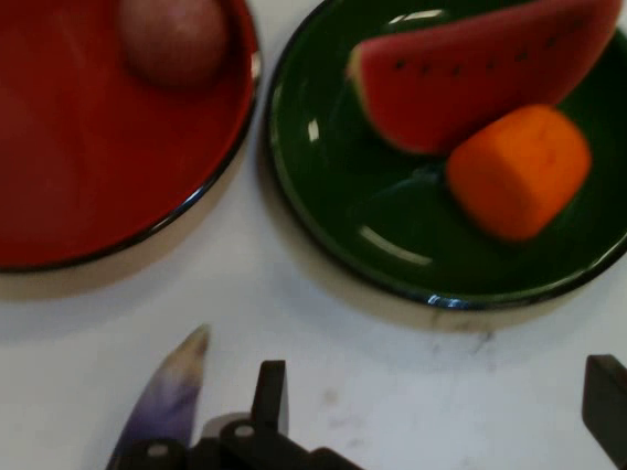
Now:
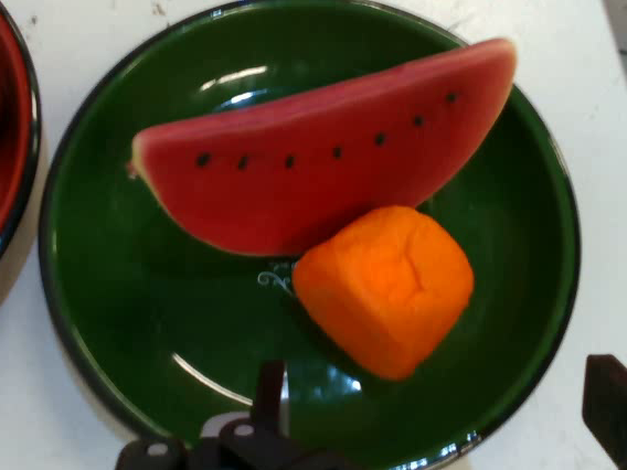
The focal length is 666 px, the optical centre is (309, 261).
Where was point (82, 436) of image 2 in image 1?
[293, 278]
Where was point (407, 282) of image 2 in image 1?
[544, 157]
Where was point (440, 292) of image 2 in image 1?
[568, 166]
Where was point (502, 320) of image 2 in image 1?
[607, 204]
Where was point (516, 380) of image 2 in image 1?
[620, 240]
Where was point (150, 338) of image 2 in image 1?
[338, 211]
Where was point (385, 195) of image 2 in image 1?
[519, 104]
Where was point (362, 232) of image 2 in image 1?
[508, 123]
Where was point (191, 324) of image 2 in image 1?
[366, 204]
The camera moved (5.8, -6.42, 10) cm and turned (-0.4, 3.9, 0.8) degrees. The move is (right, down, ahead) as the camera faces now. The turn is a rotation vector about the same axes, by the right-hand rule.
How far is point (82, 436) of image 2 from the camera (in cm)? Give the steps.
Match in image 1: (293, 278)
Lens distortion: small
Without the rotation = (293, 278) rotated by (0.4, -3.9, -0.8) degrees = (248, 274)
Disparity in x = 248 - 82 = 166 px
Pixels from centre = 248 - 309 = -61 px
Depth = (focal length · move right - pixels from centre · move ahead) / disparity = (666 · 5.8 - (-61) · 10) / 166 = (3862.8 - (-610)) / 166 = 4472.8 / 166 = 26.9 cm
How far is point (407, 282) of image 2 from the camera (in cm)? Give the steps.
Match in image 1: (544, 157)
Lens distortion: small
Without the rotation = (544, 157) rotated by (0.4, -3.9, -0.8) degrees = (493, 152)
Disparity in y = 152 - 282 = -130 px
Pixels from centre = 152 - 261 = -109 px
Depth = (focal length · move down - pixels from centre · move ahead) / disparity = (666 · (-6.42) - (-109) · 10) / (-130) = (-4275.72 - (-1090)) / (-130) = -3185.72 / (-130) = 24.5 cm
